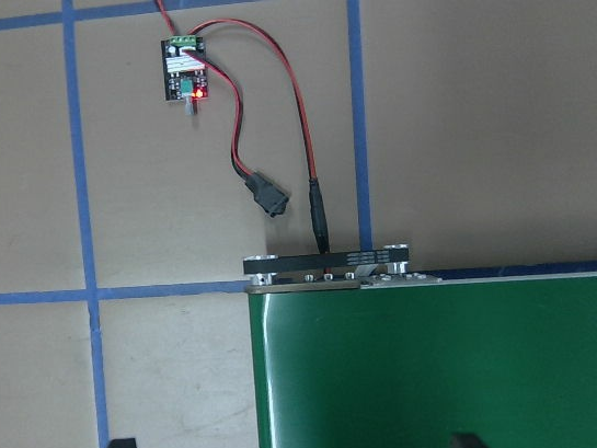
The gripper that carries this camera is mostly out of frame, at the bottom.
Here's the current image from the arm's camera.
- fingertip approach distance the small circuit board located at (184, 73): 27.9 cm
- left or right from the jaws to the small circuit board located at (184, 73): left
